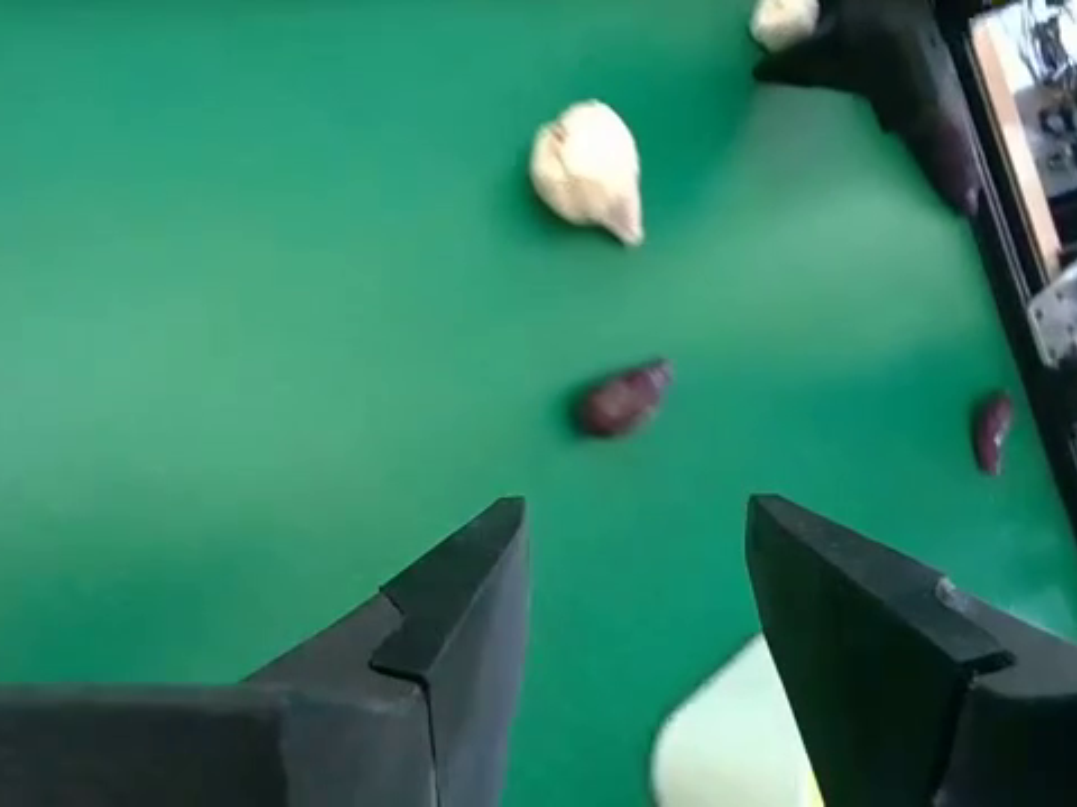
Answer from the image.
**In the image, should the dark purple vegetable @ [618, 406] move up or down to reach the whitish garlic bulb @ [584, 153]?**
up

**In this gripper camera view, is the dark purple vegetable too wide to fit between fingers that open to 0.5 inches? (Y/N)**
Y

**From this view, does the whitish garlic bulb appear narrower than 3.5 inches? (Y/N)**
Y

